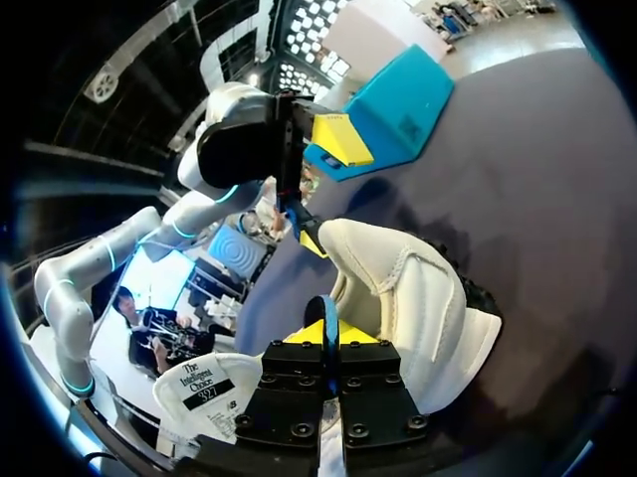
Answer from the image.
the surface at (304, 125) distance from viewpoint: 13.1cm
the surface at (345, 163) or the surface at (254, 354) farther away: The surface at (254, 354)
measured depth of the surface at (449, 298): 9.0cm
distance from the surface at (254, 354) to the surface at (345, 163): 47.8cm
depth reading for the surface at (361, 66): 389.7cm
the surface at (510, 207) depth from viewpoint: 13.4cm
